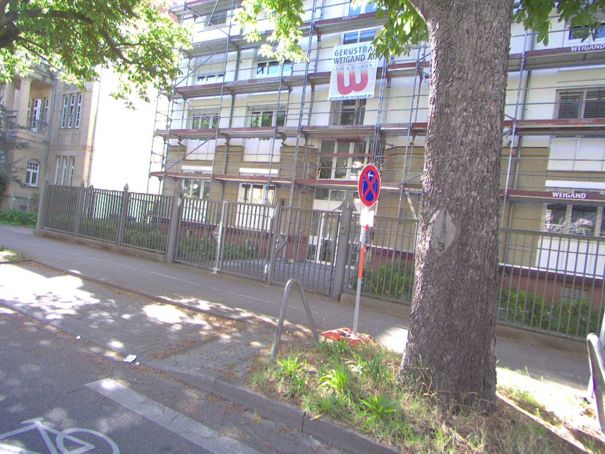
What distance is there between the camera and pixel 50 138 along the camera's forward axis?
25.4 meters

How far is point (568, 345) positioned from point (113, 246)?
12263 mm

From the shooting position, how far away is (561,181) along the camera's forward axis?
38.2 ft

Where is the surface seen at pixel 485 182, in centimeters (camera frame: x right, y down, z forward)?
(154, -36, 318)

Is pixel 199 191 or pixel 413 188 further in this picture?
pixel 199 191

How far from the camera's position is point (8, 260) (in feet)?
28.3

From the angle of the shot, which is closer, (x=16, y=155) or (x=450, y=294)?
(x=450, y=294)

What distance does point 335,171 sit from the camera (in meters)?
15.9

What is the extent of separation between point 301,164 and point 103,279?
9932 millimetres

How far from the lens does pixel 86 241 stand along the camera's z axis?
12900 mm

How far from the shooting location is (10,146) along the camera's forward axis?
22.5 m

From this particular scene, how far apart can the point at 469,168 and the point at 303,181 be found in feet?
37.7

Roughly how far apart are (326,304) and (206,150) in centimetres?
1324

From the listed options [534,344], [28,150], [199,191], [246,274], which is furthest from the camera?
[28,150]

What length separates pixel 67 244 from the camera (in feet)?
43.0

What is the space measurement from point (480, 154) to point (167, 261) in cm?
967

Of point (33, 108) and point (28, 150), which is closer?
point (28, 150)

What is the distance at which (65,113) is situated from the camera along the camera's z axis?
2464cm

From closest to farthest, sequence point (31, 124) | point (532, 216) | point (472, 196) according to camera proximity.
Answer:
point (472, 196) → point (532, 216) → point (31, 124)

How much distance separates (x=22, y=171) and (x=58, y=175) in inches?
86.2

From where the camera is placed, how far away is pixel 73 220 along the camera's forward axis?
1364 centimetres

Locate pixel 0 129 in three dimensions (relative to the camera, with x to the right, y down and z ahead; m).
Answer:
(-17.89, -5.58, 21.85)

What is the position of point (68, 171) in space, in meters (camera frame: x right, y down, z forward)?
(-15.32, -3.47, 24.17)
